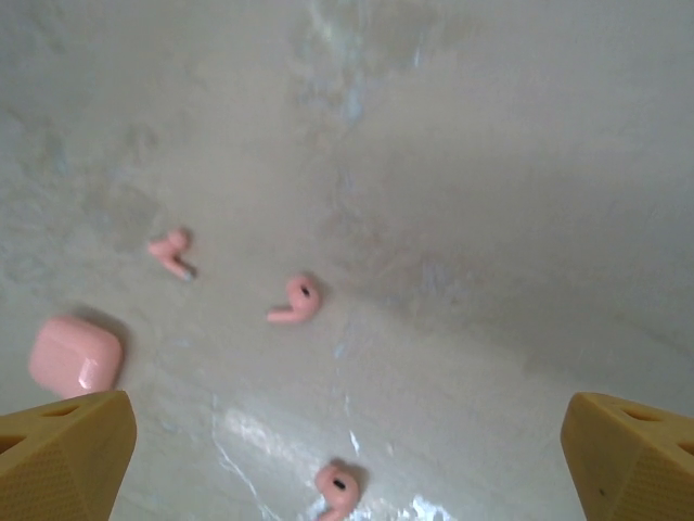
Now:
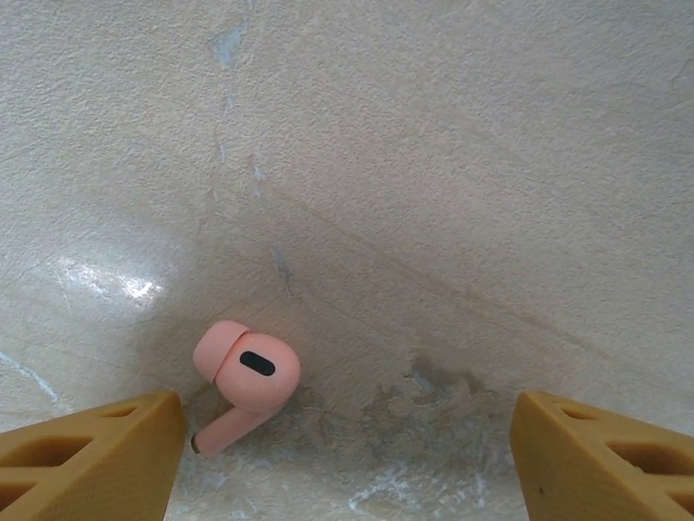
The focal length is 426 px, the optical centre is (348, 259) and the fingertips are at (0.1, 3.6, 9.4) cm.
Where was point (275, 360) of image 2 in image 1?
[346, 483]
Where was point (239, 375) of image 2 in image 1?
[332, 490]
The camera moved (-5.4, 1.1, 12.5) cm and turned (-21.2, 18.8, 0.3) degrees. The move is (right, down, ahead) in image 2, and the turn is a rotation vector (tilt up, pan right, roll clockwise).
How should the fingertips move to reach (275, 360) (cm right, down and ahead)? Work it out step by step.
Match in image 1: (346, 483)
Lens distortion: small
With the camera's turn undone = (346, 483) rotated by (21.2, -18.8, -0.3) degrees = (209, 314)
Parallax in x = 209 - 275 = -66 px
Pixels from centre = 209 - 348 = -139 px
Depth = (focal length × move right - pixels from centre × move ahead) / parallax = (426 × (-5.4) - (-139) × 12.5) / (-66) = (-2300.4 - (-1737.5)) / (-66) = -562.9 / (-66) = 8.5 cm
Right of the camera = (x - centre x) × depth / focal length = (275 - 348) × 8.5 / 426 = -1.5 cm
Down from the camera = (y - centre y) × depth / focal length = (360 - 259) × 8.5 / 426 = 2.0 cm
From the fingertips = (right, down, depth) - fingertips = (-1.5, 2.0, 8.5) - (0.1, 3.6, 9.4) = (-1.6, -1.6, -0.9) cm
Between the fingers? maybe
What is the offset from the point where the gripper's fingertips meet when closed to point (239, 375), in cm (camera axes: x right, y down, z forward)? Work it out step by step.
Match in image 1: (332, 490)
Lens distortion: too large to triangulate
Estimated depth ≈ 8.4 cm
Right of the camera = (x - centre x) × depth / focal length = (239 - 348) × 8.4 / 426 = -2.1 cm
Down from the camera = (y - centre y) × depth / focal length = (375 - 259) × 8.4 / 426 = 2.3 cm
From the fingertips = (right, down, depth) - fingertips = (-2.1, 2.3, 8.4) - (0.1, 3.6, 9.4) = (-2.2, -1.3, -1.0) cm
Between the fingers? maybe
